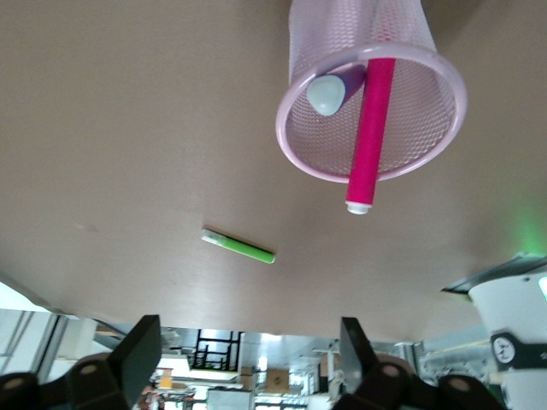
closest to cam between the spot at pixel (x=120, y=397) and the purple pen located at (x=338, y=89)?
spot at pixel (x=120, y=397)

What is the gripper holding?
Nothing, it's empty.

Need to know the nearer one: the spot at pixel (x=190, y=81) or the holder located at (x=419, y=115).
holder located at (x=419, y=115)

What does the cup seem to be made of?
It seems to be made of metal mesh.

Q: distance between the spot at pixel (x=190, y=81) and the purple pen located at (x=338, y=89)? (in inches)
6.4

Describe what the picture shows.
An upside-down view of a table with a pink mesh cup holding two markers, a green marker lying on the table, and an open black gripper at the bottom edge.

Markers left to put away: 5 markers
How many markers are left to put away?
5 markers

Check: the magenta pen located at (x=369, y=128) nearer than 10 in to camera? (yes/no)
Yes

